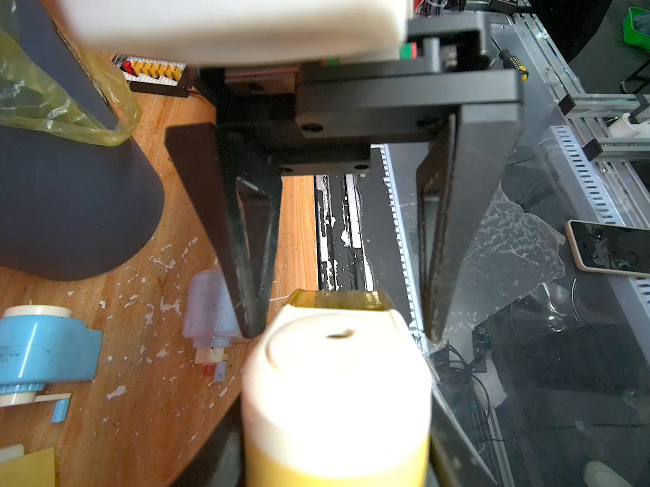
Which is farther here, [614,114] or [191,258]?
[614,114]

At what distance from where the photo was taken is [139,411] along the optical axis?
1.019 feet

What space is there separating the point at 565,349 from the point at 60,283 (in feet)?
2.15

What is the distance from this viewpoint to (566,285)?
382mm

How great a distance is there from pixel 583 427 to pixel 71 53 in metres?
0.64

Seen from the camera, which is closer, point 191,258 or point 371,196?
point 191,258

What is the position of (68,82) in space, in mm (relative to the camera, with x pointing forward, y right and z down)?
(228, -209, -123)

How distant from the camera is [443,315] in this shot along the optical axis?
10.5 cm

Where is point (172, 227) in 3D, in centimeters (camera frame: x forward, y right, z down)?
(39.6, -21.4, -2.2)

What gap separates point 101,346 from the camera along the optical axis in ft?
1.10

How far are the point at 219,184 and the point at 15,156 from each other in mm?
233

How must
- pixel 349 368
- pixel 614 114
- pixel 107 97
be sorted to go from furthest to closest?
1. pixel 614 114
2. pixel 107 97
3. pixel 349 368

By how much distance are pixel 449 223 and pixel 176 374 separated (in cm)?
35.0

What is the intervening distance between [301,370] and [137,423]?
0.35 meters

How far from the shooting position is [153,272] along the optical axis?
1.216ft

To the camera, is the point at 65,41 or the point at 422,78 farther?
the point at 65,41

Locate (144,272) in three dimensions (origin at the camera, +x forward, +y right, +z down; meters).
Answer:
(0.370, -0.237, 0.034)

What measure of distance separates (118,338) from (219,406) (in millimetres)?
146

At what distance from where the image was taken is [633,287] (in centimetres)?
38.5

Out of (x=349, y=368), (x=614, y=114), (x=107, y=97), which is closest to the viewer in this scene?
(x=349, y=368)

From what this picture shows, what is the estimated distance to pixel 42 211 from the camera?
0.823 feet

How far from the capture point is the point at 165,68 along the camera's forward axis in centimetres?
49.1

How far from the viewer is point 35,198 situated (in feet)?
0.79
